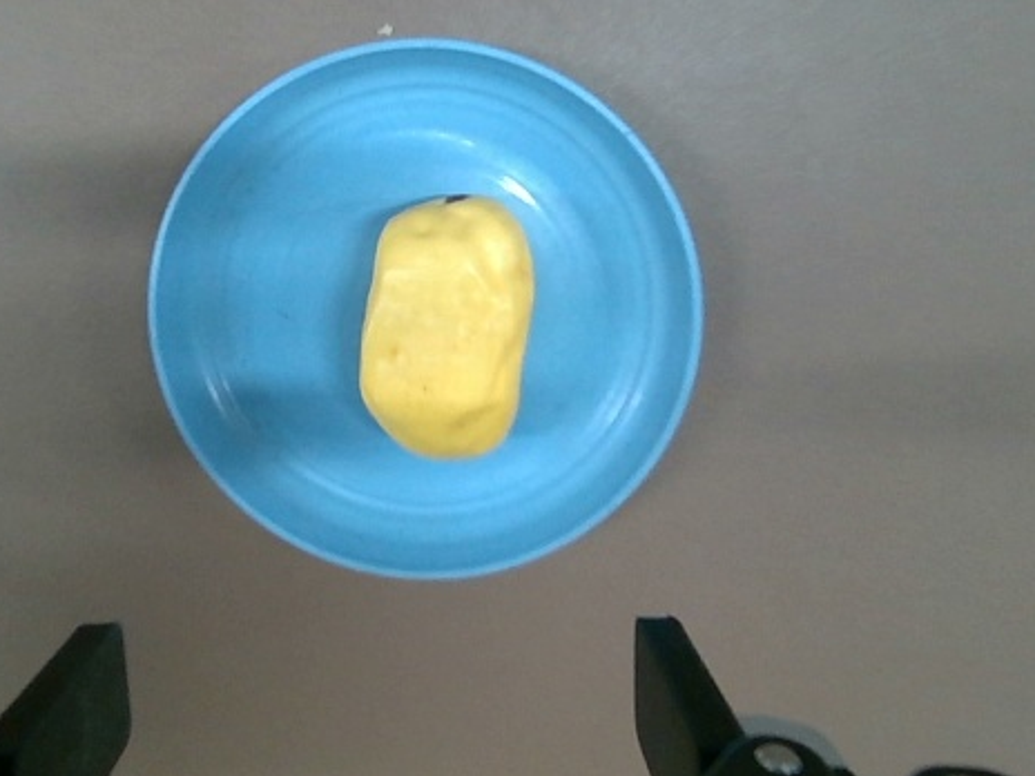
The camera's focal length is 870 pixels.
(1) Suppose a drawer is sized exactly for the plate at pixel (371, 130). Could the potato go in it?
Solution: yes
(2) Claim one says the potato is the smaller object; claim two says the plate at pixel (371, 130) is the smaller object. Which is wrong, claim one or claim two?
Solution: claim two
